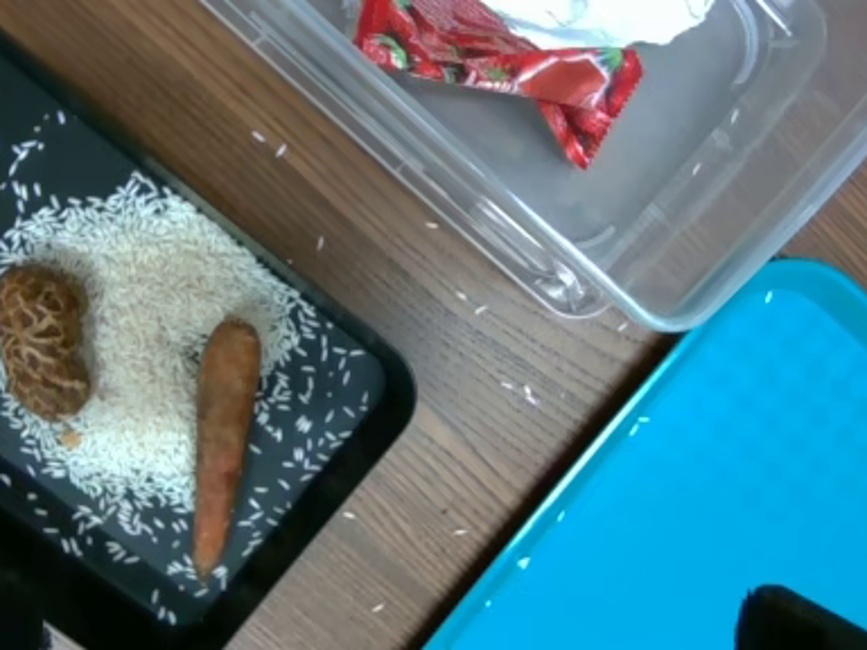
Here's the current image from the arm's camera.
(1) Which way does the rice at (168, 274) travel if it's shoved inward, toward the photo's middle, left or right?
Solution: Right.
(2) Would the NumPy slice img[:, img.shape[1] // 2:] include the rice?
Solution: No.
